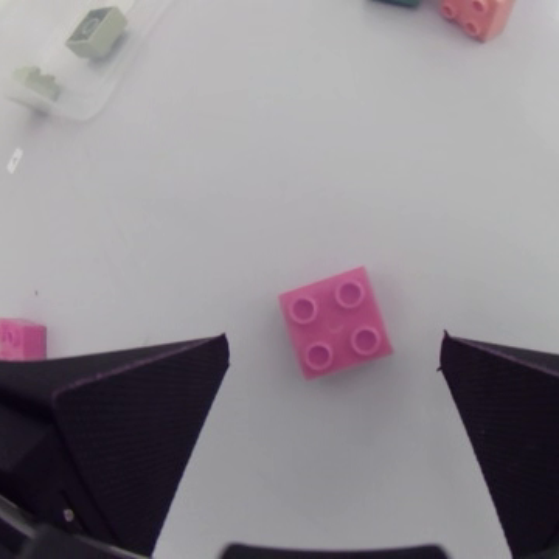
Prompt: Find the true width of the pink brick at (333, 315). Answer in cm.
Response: About 3.1 cm across.

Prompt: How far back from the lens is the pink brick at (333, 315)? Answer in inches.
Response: The depth is 4.6 in.

